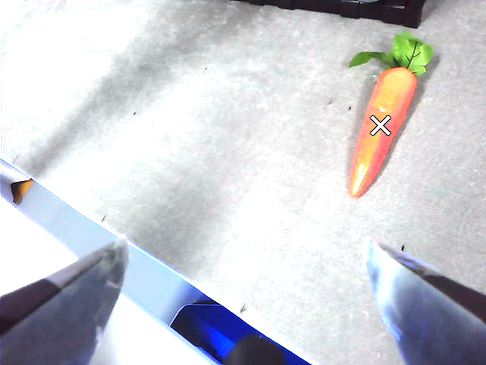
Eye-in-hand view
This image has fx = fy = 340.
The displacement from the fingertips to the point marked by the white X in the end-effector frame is 5 in right, 0 in up and 9 in forward.
